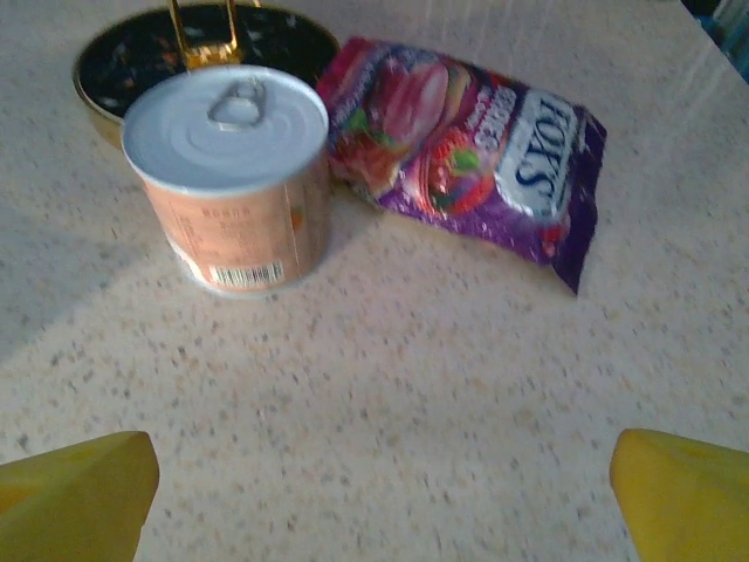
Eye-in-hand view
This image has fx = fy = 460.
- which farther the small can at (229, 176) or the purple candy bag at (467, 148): The purple candy bag.
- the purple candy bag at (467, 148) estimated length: 6.4 inches.
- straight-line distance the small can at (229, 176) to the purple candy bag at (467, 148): 4.4 inches.
